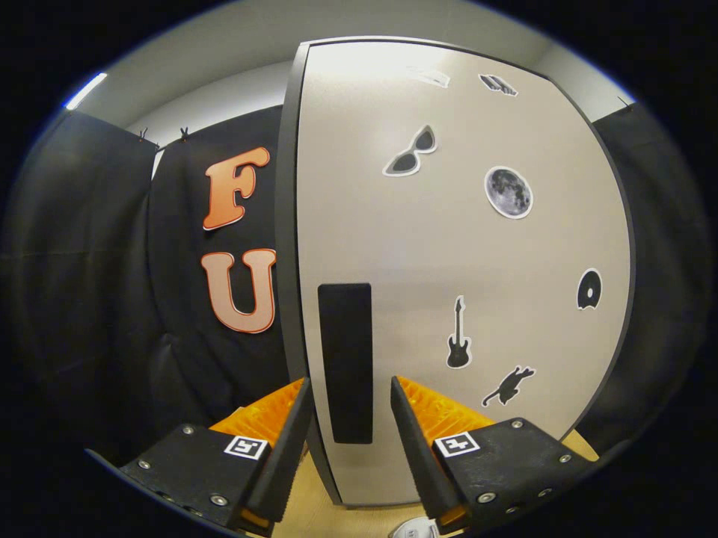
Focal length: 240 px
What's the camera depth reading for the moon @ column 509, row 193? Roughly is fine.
It's roughly 15 centimetres from the lens.
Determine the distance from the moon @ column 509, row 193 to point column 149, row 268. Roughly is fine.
Around 100 centimetres, point to point.
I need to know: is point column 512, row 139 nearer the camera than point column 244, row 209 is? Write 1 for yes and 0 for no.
1
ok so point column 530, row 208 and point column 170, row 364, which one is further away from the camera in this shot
Point column 170, row 364 is deeper.
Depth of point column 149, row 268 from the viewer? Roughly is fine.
64 centimetres from the camera.
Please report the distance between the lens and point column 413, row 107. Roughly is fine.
Maybe 16 centimetres.
